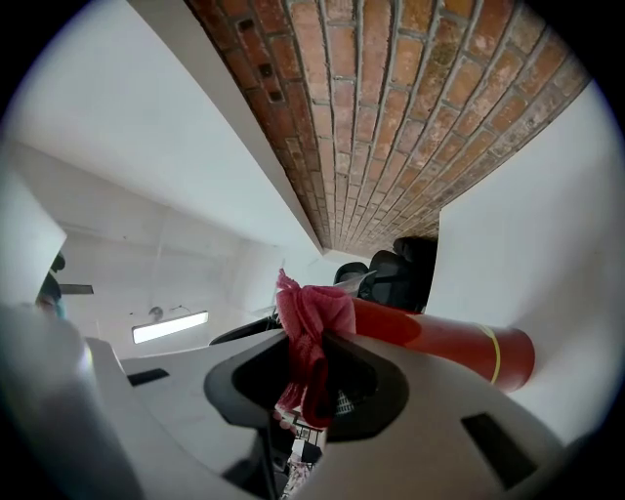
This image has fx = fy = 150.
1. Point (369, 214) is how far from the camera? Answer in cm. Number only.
83
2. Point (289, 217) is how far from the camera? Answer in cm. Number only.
84
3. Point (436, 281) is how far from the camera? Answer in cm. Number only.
46
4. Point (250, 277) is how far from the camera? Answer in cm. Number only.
297
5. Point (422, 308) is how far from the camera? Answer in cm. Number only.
65
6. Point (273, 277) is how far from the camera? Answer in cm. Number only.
284
